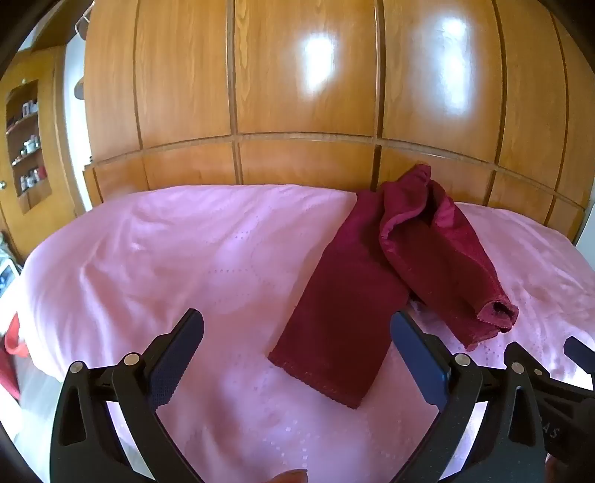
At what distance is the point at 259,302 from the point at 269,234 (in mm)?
148

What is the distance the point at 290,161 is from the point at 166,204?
0.347m

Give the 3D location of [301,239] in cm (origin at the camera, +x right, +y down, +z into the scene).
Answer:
(0.8, -0.8, 37.3)

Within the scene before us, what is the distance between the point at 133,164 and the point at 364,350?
894 mm

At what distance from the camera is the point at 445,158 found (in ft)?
1.661

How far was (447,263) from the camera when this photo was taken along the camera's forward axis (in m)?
0.230

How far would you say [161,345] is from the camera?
0.234ft

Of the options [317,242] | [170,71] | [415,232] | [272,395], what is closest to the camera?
[272,395]

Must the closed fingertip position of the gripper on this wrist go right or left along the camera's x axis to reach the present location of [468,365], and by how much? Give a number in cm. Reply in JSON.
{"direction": "right", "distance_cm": 6.2}

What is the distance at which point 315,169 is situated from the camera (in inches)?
23.78

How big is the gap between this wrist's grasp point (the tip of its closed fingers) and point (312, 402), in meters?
0.105

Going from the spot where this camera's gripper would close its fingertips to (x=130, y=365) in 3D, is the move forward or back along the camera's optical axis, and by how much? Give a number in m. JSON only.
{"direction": "back", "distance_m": 0.075}

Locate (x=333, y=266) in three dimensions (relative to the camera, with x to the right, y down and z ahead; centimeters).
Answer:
(4.3, 2.7, 27.3)

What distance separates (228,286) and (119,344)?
0.164m

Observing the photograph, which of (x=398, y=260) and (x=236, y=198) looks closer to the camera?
(x=398, y=260)

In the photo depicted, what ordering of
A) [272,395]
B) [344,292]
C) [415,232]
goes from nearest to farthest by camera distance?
[272,395] < [344,292] < [415,232]

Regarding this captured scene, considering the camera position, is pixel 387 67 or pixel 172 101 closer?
pixel 387 67

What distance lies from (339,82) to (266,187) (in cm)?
32.9

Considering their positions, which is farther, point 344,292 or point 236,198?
point 236,198

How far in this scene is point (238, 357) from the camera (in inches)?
7.82

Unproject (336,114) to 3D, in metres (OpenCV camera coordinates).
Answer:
(0.101, -0.327, 0.507)

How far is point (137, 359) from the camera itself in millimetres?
60

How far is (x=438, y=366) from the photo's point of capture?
60 mm

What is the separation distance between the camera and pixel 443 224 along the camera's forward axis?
0.312 meters

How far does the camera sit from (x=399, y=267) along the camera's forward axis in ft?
0.841

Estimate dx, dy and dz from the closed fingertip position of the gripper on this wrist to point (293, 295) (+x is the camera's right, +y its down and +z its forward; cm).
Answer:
(-0.3, 2.7, 14.0)

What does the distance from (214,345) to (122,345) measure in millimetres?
119
